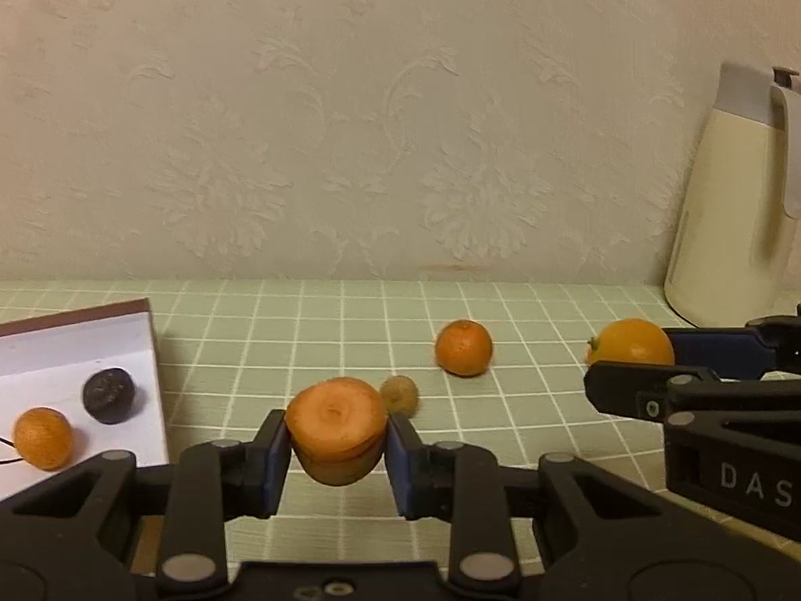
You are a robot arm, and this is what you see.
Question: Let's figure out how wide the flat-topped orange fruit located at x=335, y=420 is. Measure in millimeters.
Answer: 28

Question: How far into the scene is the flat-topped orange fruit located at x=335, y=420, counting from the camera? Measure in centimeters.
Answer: 14.3

